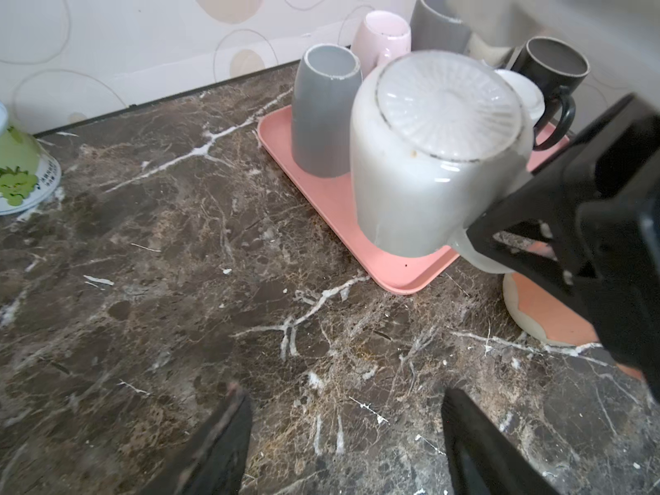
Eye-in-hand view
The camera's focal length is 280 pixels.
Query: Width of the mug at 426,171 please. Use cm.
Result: 8.4cm.
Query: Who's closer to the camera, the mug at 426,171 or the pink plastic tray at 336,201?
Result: The mug.
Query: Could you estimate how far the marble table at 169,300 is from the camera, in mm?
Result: 239mm.
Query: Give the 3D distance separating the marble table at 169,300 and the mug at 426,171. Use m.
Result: 0.233m.
